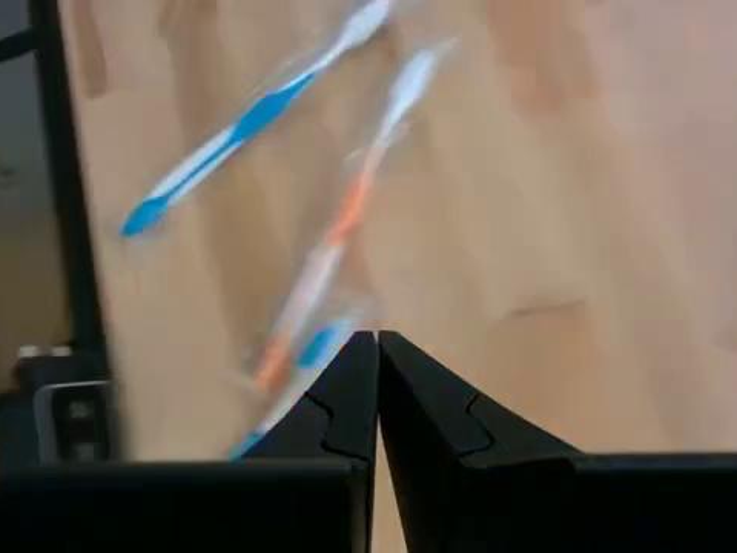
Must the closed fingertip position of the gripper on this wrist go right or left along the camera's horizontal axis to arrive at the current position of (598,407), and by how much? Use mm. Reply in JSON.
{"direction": "right", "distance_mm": 96}

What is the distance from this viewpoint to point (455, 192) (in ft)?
0.80

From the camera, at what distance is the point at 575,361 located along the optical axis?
227 mm

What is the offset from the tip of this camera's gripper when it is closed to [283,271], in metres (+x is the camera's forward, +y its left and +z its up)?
(0.134, 0.046, 0.020)

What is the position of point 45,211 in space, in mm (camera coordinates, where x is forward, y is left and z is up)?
(262, 178, 36)

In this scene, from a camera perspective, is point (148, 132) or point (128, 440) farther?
point (148, 132)

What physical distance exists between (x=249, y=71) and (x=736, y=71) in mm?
237

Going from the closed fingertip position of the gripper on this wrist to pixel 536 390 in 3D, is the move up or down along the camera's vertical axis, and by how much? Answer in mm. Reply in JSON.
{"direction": "down", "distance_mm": 33}

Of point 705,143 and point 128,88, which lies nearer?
point 705,143

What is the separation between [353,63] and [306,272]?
0.11m

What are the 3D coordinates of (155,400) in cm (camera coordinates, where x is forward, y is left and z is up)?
(23.9, 10.5, -6.1)

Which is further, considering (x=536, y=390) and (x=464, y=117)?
(x=464, y=117)

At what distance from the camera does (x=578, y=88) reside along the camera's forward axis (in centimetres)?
24.7

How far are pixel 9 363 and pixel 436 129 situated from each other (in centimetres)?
24.9

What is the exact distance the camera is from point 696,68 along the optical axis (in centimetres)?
24.4

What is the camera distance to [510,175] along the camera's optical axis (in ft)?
0.80

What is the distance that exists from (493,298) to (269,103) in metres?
0.15

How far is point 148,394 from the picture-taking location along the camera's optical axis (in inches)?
9.46

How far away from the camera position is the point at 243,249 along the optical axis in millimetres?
248

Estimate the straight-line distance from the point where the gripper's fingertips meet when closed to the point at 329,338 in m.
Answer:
0.13

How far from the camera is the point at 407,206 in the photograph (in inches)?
9.62

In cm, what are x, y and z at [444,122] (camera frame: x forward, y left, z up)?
(25.0, -3.7, 7.7)

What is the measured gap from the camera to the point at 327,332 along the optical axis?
23.7cm

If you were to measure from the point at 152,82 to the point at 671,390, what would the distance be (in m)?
0.30

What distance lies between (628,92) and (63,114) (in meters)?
0.30
